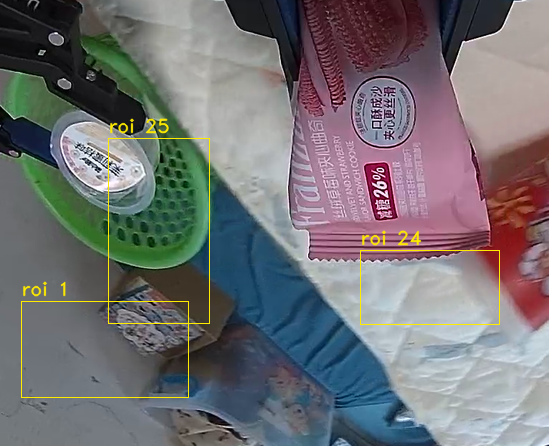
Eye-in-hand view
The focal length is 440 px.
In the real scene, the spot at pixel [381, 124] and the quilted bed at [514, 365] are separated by 33 cm, point to point.
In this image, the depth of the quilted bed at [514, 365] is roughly 34 cm.
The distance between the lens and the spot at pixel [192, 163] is 36 cm.
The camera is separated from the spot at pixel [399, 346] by 37 cm.
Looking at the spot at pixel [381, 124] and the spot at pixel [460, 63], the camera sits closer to the spot at pixel [381, 124].
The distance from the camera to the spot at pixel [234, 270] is 89 cm.
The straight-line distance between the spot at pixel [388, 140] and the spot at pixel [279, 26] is 4 cm.
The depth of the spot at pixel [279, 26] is 9 cm.
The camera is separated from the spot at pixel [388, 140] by 11 cm.
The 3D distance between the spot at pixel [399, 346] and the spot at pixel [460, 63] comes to 25 cm.
